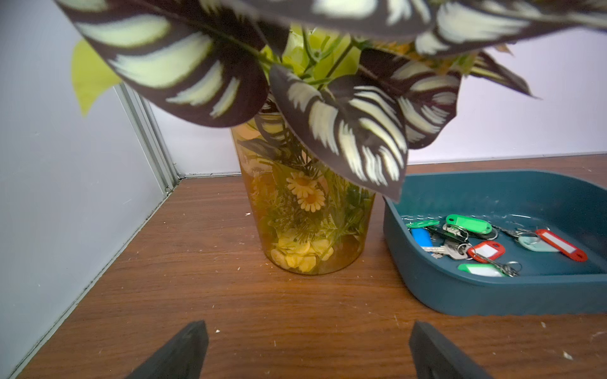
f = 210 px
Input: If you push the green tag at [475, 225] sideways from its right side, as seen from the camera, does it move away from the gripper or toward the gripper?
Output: Toward the gripper.
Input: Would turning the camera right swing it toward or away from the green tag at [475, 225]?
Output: Toward.
